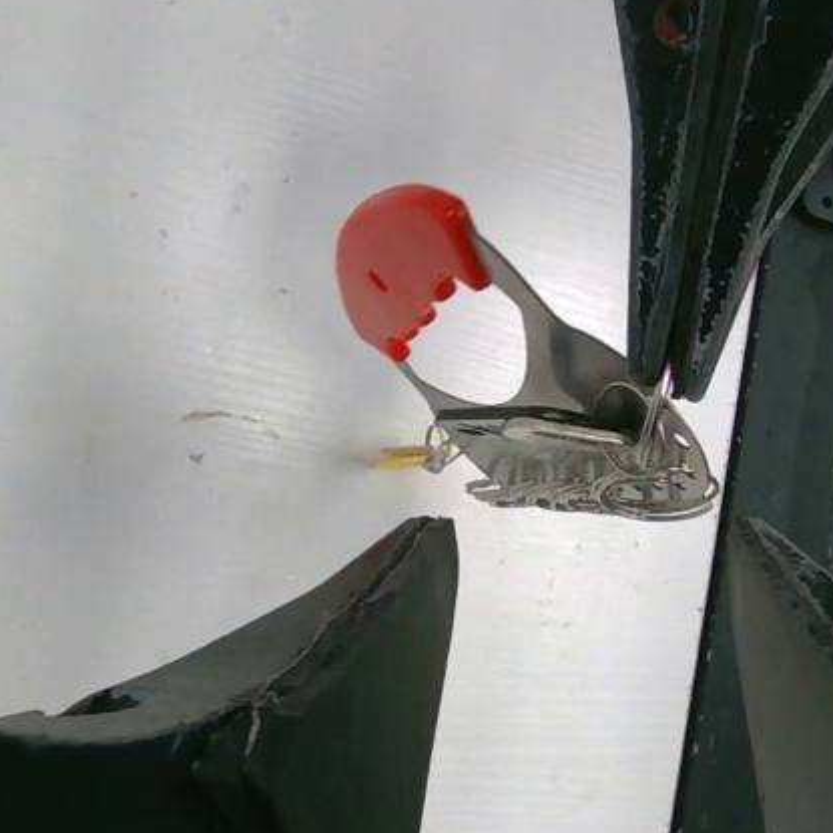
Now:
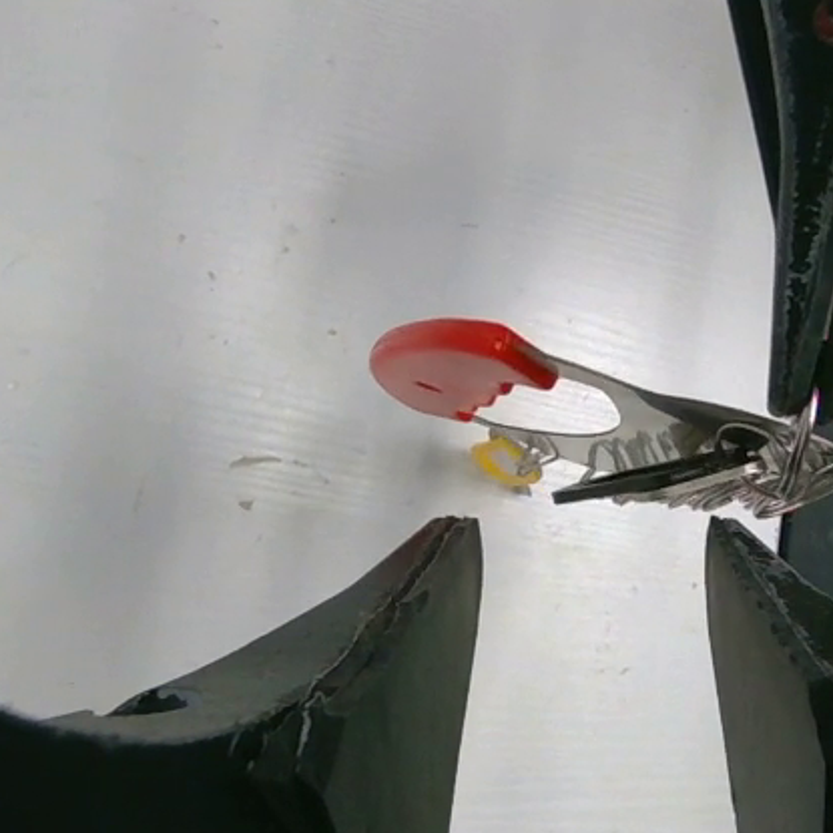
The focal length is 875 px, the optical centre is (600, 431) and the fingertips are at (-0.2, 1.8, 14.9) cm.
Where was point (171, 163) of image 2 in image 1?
[123, 119]
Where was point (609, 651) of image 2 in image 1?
[552, 605]
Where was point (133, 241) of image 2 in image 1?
[84, 197]
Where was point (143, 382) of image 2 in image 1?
[95, 336]
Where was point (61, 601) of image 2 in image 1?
[17, 549]
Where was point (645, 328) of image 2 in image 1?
[596, 293]
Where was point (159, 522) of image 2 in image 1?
[112, 474]
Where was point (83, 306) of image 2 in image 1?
[34, 260]
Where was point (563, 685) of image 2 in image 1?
[505, 637]
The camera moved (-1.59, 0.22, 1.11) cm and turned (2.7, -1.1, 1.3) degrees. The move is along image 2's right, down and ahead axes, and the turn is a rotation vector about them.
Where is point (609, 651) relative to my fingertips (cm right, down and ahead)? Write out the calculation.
Same point in image 1: (552, 605)
Lens distortion: small
Without the rotation = (552, 605) rotated by (-2.7, 1.1, -1.3) degrees = (573, 649)
Shift in x = 573 - 609 = -36 px
Pixels from centre = 573 - 600 = -27 px
Depth = (focal length * move right - pixels from centre * move ahead) / shift = (875 * (-1.59) - (-27) * 1.11) / (-36) = (-1391.25 - (-29.97)) / (-36) = -1361.28 / (-36) = 37.8 cm
Right of the camera = (x - centre x) * depth / focal length = (609 - 600) * 37.8 / 875 = 0.4 cm
Down from the camera = (y - centre y) * depth / focal length = (651 - 431) * 37.8 / 875 = 9.5 cm
From the fingertips = (right, down, depth) - fingertips = (0.4, 9.5, 37.8) - (-0.2, 1.8, 14.9) = (0.6, 7.7, 22.9) cm
Is that point where the fingertips would close? no
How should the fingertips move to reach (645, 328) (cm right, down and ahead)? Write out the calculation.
Same point in image 1: (596, 293)
Lens distortion: small
Without the rotation = (596, 293) rotated by (-2.7, 1.1, -1.3) degrees = (610, 335)
Shift in x = 610 - 645 = -35 px
Pixels from centre = 610 - 600 = 10 px
Depth = (focal length * move right - pixels from centre * move ahead) / shift = (875 * (-1.59) - 10 * 1.11) / (-35) = (-1391.25 - 11.1) / (-35) = -1402.35 / (-35) = 40.1 cm
Right of the camera = (x - centre x) * depth / focal length = (645 - 600) * 40.1 / 875 = 2.1 cm
Down from the camera = (y - centre y) * depth / focal length = (328 - 431) * 40.1 / 875 = -4.7 cm
From the fingertips = (right, down, depth) - fingertips = (2.1, -4.7, 40.1) - (-0.2, 1.8, 14.9) = (2.3, -6.5, 25.2) cm
Is that point where the fingertips would close? no
